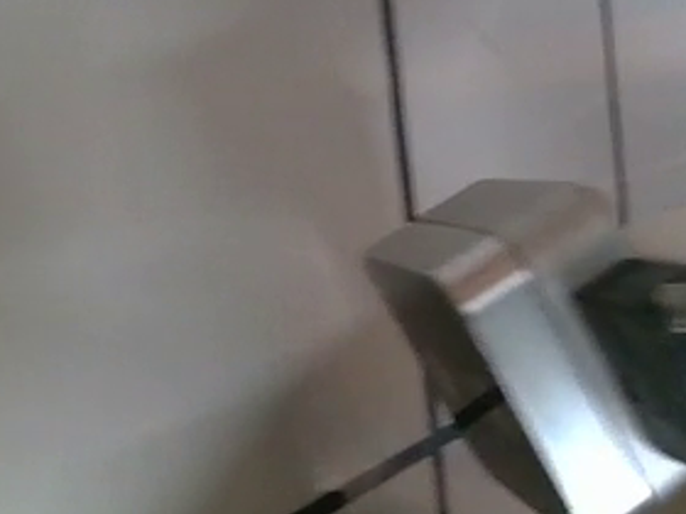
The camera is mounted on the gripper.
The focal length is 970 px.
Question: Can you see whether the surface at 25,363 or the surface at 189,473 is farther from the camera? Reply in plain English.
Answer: The surface at 189,473, I'd say.

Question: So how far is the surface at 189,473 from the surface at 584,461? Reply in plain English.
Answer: About 6.2 cm apart.

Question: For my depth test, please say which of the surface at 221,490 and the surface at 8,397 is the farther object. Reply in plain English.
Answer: I'd go with the surface at 221,490.

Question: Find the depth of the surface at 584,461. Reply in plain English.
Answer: It's about 11.4 cm away.

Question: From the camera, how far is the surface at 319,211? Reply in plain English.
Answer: Estimated at 17.0 cm.

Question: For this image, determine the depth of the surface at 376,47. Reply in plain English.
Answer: Maybe 18.3 cm.

